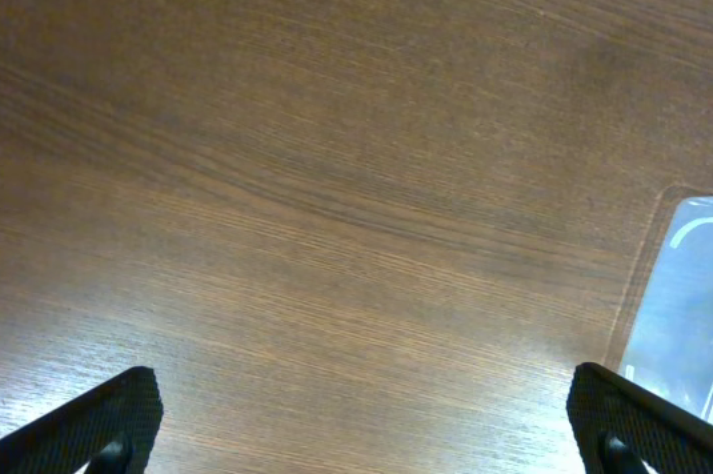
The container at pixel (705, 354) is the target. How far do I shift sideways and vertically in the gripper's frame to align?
Move 249 millimetres to the right and 146 millimetres down.

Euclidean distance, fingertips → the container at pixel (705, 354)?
About 338 millimetres straight-line.

